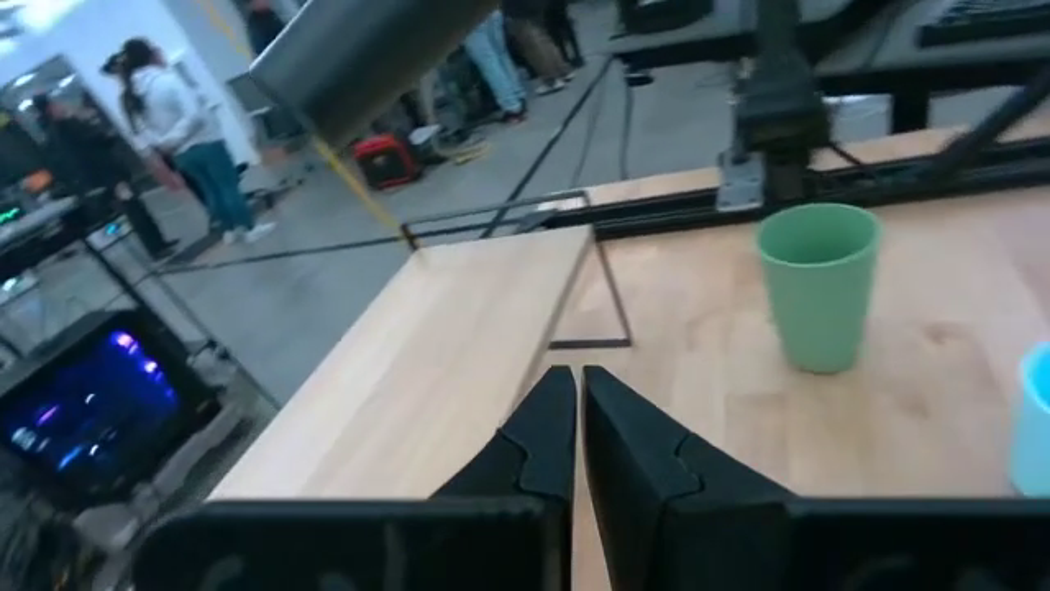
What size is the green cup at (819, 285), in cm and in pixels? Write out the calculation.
Physical size ≈ 13.7 cm
Edge pixels: (819, 204), (819, 371)
Size in pixels = 371 - 204 = 167 px
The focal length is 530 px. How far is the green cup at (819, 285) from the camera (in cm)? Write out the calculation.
Distance from the camera = focal length * physical size / size in pixels = 530 * 13.7 / 167 = 43.5 cm
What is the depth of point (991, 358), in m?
0.401
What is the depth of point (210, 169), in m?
3.977
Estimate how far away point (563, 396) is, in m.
0.088
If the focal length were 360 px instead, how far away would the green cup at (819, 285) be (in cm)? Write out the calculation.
Distance from the camera = focal length * physical size / size in pixels = 360 * 13.7 / 167 = 29.5 cm
